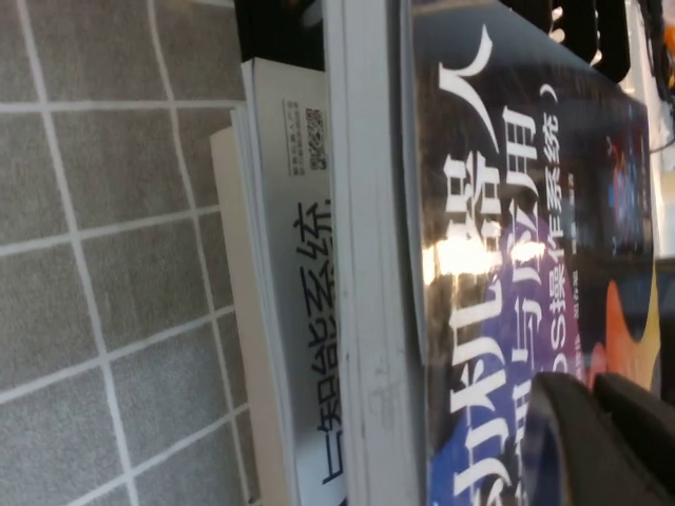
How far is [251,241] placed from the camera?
212mm

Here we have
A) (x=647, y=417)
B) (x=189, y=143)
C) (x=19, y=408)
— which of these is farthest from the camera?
(x=189, y=143)

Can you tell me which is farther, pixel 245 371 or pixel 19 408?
pixel 245 371

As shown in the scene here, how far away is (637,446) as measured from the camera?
0.299ft

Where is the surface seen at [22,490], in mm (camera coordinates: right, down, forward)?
(-93, 69, 192)

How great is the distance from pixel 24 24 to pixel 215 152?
7.6cm

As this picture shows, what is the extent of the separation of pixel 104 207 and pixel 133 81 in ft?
0.164

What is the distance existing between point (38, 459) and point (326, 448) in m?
0.092

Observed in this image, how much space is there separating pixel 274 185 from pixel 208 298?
0.231 ft

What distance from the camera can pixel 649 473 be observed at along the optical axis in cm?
7.9

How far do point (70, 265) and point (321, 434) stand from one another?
4.02 inches

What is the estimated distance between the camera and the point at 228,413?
25.8 cm

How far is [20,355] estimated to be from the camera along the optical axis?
195 millimetres

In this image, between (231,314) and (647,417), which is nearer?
(647,417)

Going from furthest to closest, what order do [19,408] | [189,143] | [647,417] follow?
[189,143]
[19,408]
[647,417]

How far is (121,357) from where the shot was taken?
0.729ft

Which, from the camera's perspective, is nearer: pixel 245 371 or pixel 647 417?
pixel 647 417

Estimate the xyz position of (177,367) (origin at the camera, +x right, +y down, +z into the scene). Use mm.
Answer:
(-59, 40, 241)

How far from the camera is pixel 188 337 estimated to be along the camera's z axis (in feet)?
0.806

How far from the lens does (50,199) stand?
0.680 ft

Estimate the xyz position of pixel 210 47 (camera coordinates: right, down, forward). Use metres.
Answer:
(-0.051, -0.090, 0.269)

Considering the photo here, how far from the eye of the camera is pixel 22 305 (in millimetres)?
197

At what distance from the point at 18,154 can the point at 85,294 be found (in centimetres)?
4.9
